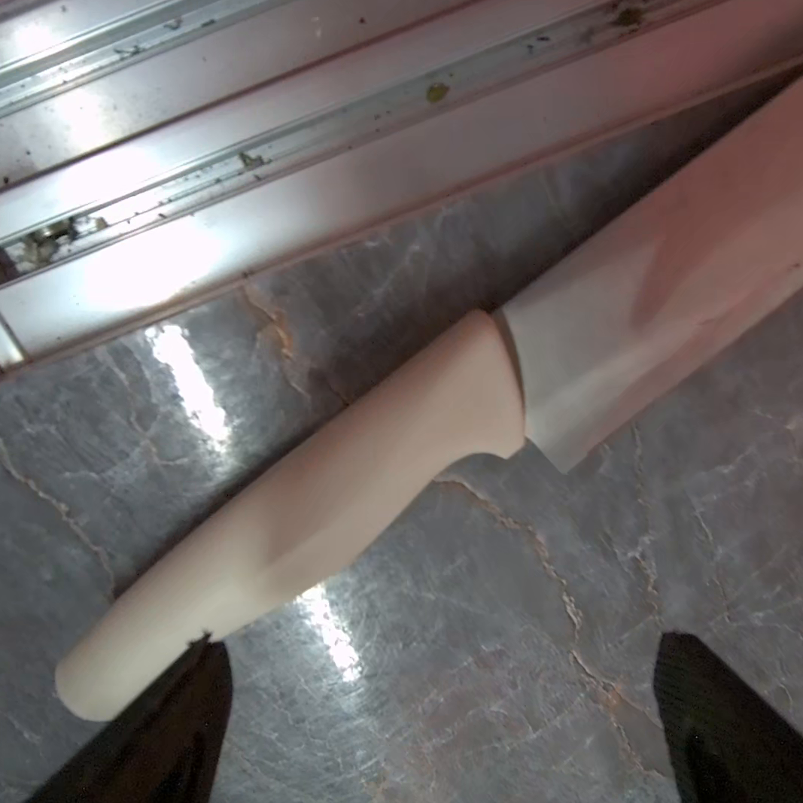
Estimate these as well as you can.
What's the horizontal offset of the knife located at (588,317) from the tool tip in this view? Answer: right by 3 cm
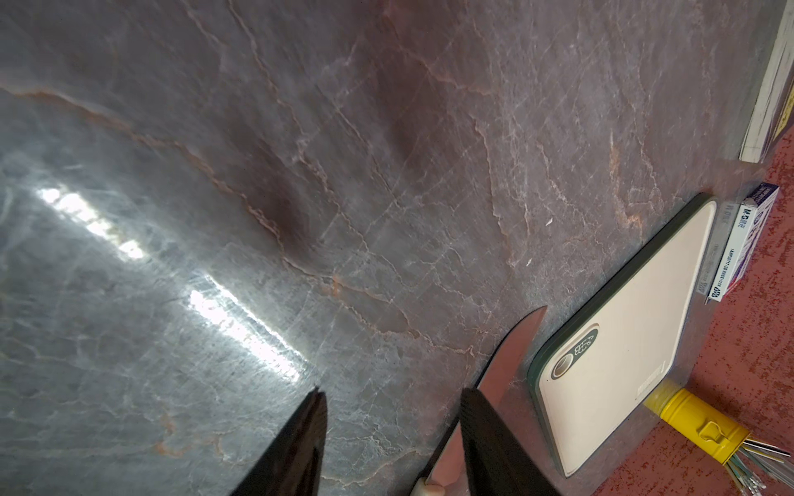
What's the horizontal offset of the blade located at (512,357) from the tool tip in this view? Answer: right by 10 cm
